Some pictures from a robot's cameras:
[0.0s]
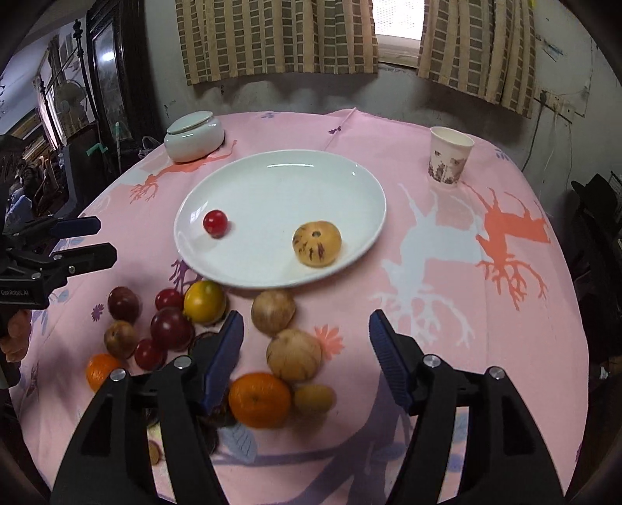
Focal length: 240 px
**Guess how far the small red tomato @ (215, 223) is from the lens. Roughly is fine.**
Around 26 cm.

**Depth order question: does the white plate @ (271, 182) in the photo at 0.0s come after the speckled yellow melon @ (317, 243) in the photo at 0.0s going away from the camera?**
Yes.

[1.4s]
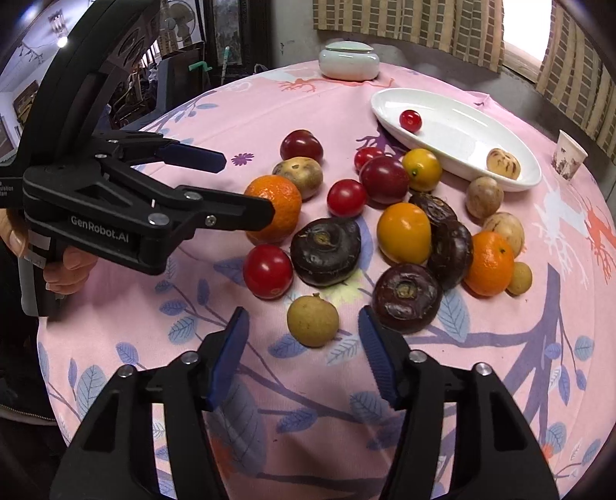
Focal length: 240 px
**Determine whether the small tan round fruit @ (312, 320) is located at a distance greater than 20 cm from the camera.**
No.

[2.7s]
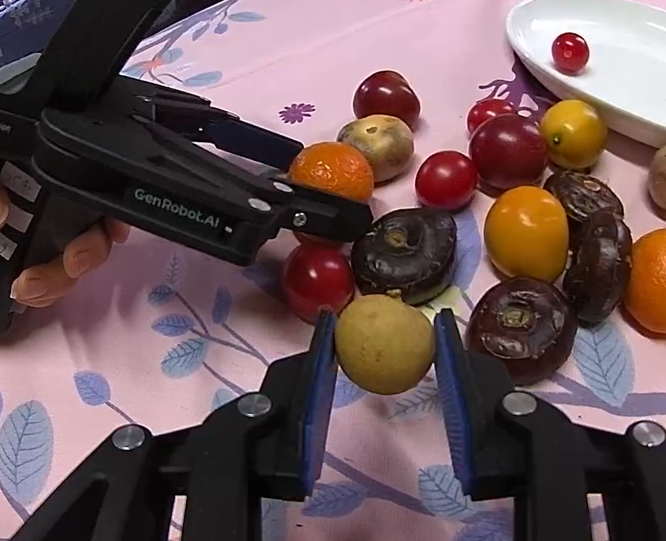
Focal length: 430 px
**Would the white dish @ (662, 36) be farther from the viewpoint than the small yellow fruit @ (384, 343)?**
Yes.

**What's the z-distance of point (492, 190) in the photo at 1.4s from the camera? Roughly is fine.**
15 cm or so.

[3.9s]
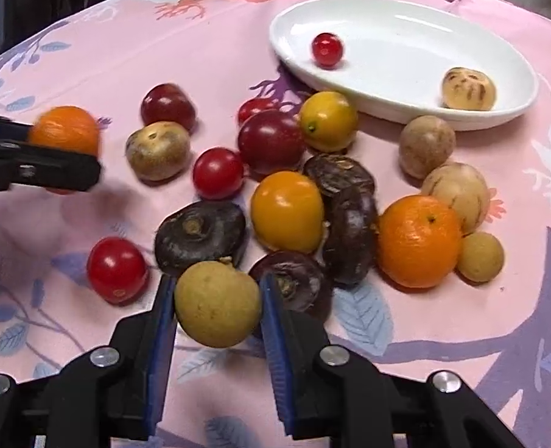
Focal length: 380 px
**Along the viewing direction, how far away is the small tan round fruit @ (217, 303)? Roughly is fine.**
The camera is 11 cm from the small tan round fruit @ (217, 303).

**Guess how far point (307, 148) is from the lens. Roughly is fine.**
It's about 24 cm away.

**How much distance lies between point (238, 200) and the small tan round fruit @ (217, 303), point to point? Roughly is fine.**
My estimate is 12 cm.

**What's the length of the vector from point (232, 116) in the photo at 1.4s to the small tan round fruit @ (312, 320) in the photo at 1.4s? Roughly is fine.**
Roughly 33 cm.

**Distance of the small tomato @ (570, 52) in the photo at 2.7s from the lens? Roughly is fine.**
24 cm, roughly.

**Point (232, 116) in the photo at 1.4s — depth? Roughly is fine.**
I'd estimate 30 cm.

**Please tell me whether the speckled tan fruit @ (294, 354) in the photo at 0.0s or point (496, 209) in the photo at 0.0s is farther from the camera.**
Point (496, 209) in the photo at 0.0s.

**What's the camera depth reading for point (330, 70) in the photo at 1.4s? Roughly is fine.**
About 40 cm from the camera.

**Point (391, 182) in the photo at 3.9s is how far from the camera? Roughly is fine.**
About 23 cm from the camera.

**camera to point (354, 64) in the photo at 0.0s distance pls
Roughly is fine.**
It's roughly 66 cm from the lens.

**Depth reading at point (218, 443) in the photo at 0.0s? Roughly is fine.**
14 cm or so.

